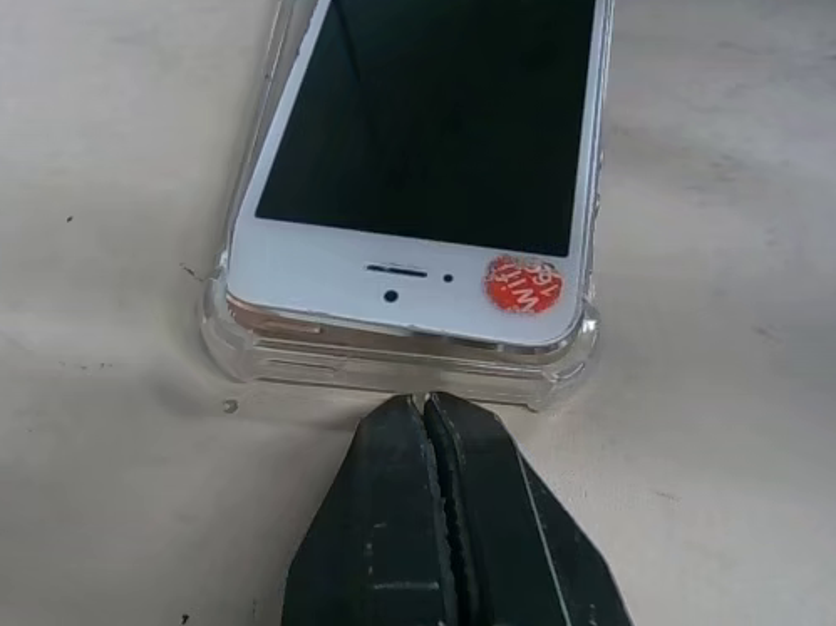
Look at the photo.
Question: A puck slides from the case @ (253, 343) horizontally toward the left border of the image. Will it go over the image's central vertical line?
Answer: No.

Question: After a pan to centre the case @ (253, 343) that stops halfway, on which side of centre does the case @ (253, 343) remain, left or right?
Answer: Left.

